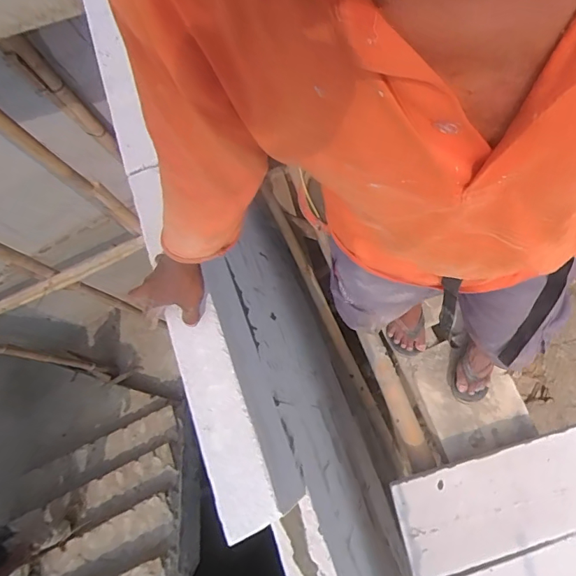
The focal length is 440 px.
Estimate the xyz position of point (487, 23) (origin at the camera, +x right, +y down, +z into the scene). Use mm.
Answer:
(79, -106, 152)

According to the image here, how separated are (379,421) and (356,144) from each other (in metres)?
1.601

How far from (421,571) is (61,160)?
7.291 ft

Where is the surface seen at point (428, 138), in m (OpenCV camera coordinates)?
(0.070, -0.075, 0.203)

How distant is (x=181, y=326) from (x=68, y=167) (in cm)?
181.5

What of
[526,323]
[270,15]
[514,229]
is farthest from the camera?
[526,323]

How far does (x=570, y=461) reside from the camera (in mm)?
995

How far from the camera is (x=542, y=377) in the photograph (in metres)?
2.347

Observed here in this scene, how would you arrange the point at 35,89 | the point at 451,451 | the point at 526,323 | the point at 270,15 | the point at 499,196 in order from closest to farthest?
the point at 270,15, the point at 499,196, the point at 526,323, the point at 451,451, the point at 35,89

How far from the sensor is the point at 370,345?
1.249 m

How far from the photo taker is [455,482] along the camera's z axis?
1.053m

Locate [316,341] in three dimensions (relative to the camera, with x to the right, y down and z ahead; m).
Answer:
(0.116, 0.187, 1.667)

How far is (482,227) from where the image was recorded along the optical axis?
0.282 metres

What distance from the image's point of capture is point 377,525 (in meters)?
1.563

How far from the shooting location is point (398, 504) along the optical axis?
107.1 cm

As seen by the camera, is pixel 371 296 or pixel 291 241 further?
pixel 291 241

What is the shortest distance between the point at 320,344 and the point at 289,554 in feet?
3.041

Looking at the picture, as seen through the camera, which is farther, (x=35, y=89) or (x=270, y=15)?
(x=35, y=89)

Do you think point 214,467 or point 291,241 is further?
point 291,241

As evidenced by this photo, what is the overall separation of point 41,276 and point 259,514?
2.272 m

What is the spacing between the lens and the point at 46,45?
2.148 metres

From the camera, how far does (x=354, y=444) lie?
1.620 m

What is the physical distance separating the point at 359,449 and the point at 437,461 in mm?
536
